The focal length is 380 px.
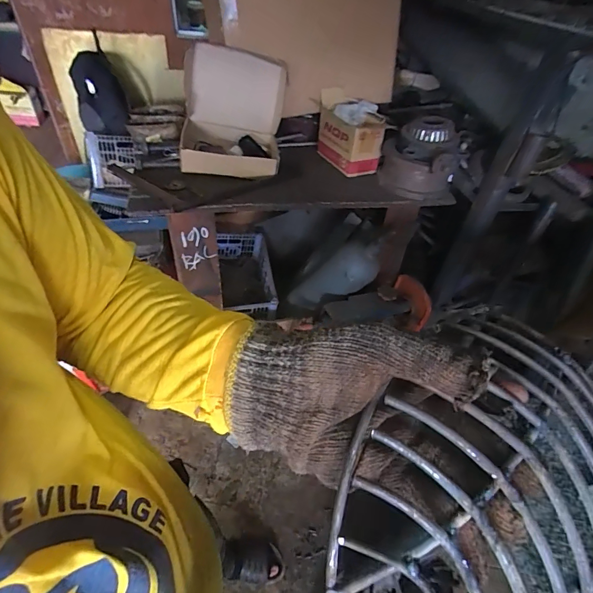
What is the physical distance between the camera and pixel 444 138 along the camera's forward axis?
1023mm

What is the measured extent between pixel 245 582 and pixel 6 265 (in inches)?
46.35

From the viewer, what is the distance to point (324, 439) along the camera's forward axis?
0.205 meters

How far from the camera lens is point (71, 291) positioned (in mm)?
252

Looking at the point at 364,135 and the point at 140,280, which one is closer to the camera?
the point at 140,280

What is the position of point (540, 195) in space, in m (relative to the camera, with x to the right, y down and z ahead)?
(0.721, -0.298, 1.111)

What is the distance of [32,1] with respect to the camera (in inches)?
53.90

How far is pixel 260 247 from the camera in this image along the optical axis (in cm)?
170.3

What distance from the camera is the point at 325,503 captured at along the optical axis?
1204 millimetres

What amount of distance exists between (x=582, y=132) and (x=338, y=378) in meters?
1.506

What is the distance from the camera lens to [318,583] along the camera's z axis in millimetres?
1043

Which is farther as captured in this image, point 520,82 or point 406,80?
point 406,80

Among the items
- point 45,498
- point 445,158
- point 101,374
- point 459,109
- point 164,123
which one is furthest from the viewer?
point 459,109

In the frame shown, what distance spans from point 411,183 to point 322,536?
107.6 centimetres

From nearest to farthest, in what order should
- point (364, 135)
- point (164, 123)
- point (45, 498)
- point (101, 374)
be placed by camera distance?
point (45, 498) < point (101, 374) < point (364, 135) < point (164, 123)

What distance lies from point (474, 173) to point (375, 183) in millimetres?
301

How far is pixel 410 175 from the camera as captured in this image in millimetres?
1067

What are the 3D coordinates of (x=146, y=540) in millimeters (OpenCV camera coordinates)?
(-95, 154, 237)

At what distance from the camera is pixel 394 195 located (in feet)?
3.530

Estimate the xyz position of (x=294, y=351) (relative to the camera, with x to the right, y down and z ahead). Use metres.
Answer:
(-0.001, 0.031, 0.213)

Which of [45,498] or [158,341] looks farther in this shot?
[158,341]

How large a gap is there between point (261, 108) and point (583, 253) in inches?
40.02

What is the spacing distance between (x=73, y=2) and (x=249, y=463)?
1.791 meters
